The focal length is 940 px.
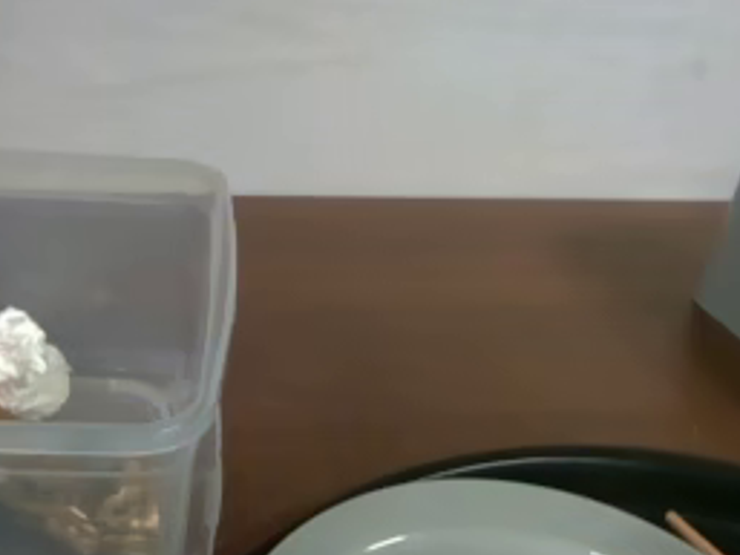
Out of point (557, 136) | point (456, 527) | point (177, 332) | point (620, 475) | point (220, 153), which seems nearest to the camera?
point (456, 527)

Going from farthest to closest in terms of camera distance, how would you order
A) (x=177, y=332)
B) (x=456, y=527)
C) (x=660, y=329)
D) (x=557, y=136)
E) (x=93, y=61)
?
1. (x=557, y=136)
2. (x=93, y=61)
3. (x=660, y=329)
4. (x=177, y=332)
5. (x=456, y=527)

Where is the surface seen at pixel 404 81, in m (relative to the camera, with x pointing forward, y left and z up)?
(0.621, -0.021, 0.127)

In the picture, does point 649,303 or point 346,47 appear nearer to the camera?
point 649,303

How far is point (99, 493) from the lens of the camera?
0.23m

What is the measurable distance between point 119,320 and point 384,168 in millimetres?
283

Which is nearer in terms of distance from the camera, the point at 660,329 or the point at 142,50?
the point at 660,329

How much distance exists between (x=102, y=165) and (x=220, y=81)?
224 millimetres

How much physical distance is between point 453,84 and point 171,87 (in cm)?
18.4

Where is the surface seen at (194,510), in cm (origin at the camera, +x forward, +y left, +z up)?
(25.3, 4.9, -6.4)

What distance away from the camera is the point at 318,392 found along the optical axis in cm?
43.6

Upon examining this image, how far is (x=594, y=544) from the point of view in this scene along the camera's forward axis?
340 millimetres

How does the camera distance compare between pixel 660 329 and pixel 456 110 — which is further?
pixel 456 110

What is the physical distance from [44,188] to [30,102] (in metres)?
0.22

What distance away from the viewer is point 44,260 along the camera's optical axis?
0.39 meters

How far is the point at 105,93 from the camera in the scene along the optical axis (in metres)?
0.58

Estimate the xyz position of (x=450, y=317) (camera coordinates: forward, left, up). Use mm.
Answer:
(515, -43, -22)

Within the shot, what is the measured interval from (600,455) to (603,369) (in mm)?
112

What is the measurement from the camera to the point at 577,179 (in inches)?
26.95

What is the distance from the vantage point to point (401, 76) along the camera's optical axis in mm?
618

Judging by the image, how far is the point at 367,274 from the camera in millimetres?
550

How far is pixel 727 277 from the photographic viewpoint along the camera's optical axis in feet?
1.75

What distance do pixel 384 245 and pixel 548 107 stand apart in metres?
0.16
